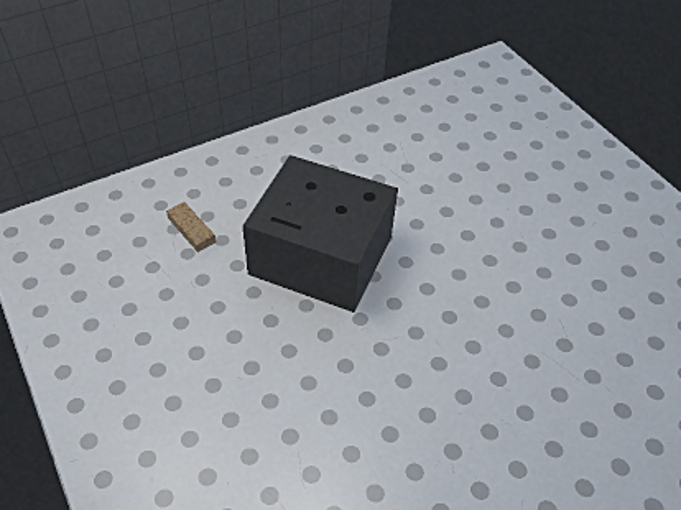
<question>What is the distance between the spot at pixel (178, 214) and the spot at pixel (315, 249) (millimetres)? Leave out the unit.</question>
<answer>190</answer>
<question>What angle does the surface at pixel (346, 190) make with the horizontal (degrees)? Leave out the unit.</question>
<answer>0</answer>
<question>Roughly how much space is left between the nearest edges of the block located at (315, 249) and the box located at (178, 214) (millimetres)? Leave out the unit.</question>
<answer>51</answer>
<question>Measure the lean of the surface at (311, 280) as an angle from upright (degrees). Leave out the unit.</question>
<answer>0</answer>
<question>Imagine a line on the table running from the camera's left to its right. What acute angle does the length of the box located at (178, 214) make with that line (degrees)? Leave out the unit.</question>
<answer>51</answer>
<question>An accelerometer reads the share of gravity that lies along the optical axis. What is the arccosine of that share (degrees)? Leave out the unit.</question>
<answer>40</answer>
